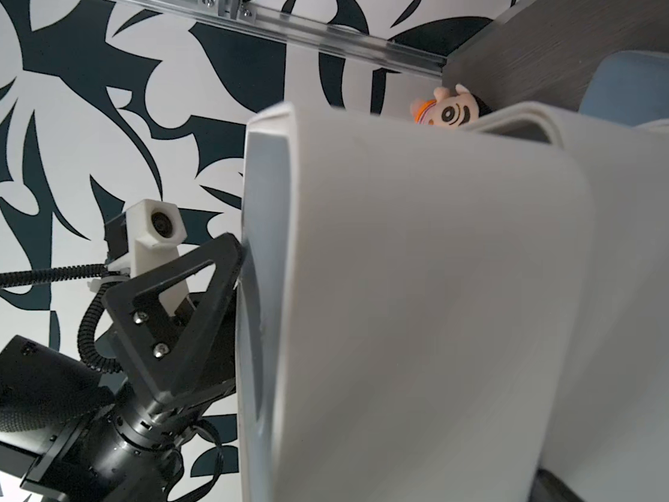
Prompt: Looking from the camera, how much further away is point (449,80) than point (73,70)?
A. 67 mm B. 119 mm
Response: B.

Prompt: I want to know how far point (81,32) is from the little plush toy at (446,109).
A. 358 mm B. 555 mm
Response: B.

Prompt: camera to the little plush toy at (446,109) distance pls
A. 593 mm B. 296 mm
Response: A.

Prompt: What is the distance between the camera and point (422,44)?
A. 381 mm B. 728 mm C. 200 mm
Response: B.

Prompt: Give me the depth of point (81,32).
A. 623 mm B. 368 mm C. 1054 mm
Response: A.

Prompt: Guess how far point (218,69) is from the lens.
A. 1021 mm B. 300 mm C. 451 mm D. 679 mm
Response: D.

